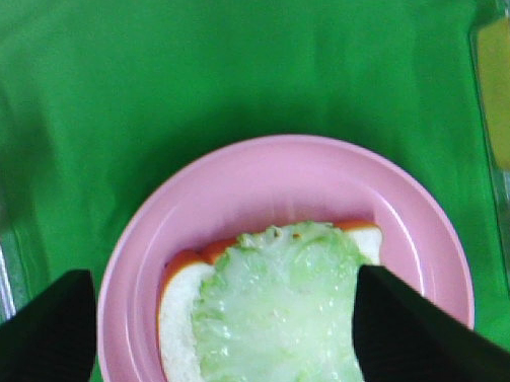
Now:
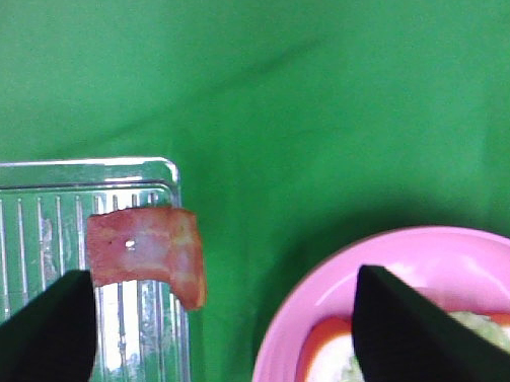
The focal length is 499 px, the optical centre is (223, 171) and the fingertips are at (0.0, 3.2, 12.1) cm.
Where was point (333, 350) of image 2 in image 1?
[182, 282]
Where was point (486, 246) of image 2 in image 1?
[325, 151]
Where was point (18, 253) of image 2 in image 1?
out of view
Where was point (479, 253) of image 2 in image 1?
[320, 158]
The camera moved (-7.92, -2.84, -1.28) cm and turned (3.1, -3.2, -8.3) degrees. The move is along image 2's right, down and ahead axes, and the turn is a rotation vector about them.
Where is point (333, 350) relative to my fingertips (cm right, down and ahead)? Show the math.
In image 1: (182, 282)
Lens distortion: small
With the camera's turn undone = (182, 282) rotated by (-3.1, 3.2, 8.3) degrees = (192, 305)
Shift in x = 192 - 333 = -141 px
Pixels from centre = 192 - 223 = -31 px
Depth = (focal length * move right - pixels from centre * move ahead) / shift = (499 * (-7.92) - (-31) * (-1.28)) / (-141) = (-3952.08 - 39.68) / (-141) = -3991.76 / (-141) = 28.3 cm
Right of the camera = (x - centre x) * depth / focal length = (333 - 223) * 28.3 / 499 = 6.2 cm
Down from the camera = (y - centre y) * depth / focal length = (350 - 171) * 28.3 / 499 = 10.2 cm
Offset = (right, down, depth) - fingertips = (6.2, 10.2, 28.3) - (0.0, 3.2, 12.1) = (6.2, 7.0, 16.2) cm
Would closing now pinch that exact spot? no
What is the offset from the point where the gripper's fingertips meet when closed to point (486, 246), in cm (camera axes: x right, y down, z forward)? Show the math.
In image 1: (325, 151)
Lens distortion: small
With the camera's turn undone = (325, 151) rotated by (-3.1, 3.2, 8.3) degrees = (354, 195)
Shift in x = 354 - 486 = -132 px
Pixels from centre = 354 - 223 = 131 px
Depth = (focal length * move right - pixels from centre * move ahead) / shift = (499 * (-7.92) - 131 * (-1.28)) / (-132) = (-3952.08 - (-167.68)) / (-132) = -3784.4 / (-132) = 28.7 cm
Right of the camera ≈ 15.0 cm
Down from the camera ≈ 4.3 cm
Offset = (right, down, depth) - fingertips = (15.0, 4.3, 28.7) - (0.0, 3.2, 12.1) = (15.0, 1.1, 16.6) cm
Would closing now pinch that exact spot? no
